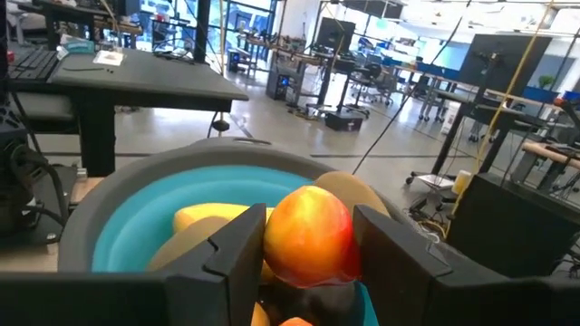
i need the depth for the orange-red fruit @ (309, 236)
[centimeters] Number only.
8.2

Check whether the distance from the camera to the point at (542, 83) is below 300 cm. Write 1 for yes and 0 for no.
0

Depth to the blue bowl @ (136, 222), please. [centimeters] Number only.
17.7

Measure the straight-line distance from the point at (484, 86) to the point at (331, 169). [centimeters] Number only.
264.3

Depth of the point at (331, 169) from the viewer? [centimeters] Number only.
25.9

